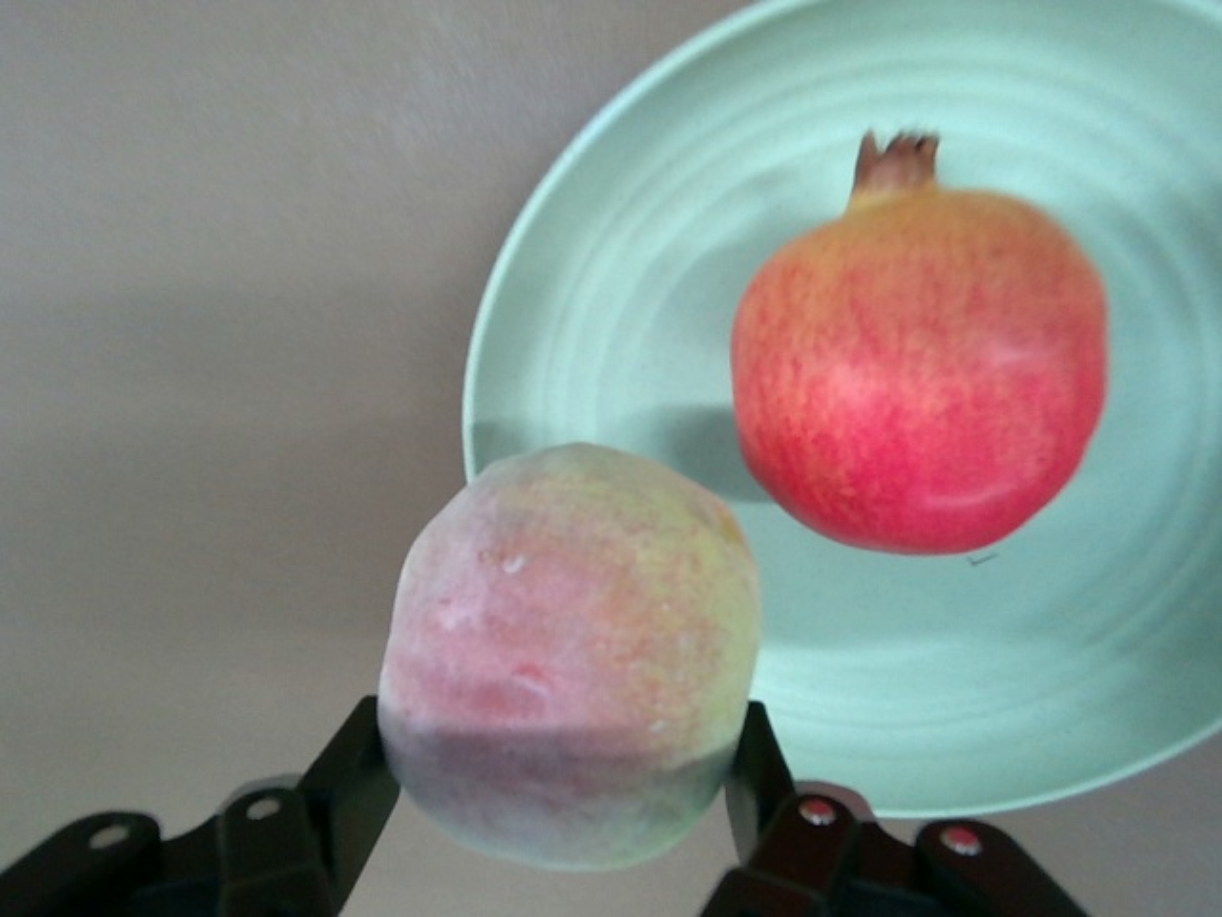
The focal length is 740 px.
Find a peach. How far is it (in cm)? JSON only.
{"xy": [575, 640], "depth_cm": 11.9}
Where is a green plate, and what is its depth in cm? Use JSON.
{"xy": [1028, 669], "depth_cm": 22.1}
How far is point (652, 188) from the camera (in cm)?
18.6
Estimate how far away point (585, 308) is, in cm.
20.1
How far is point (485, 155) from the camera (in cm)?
20.3
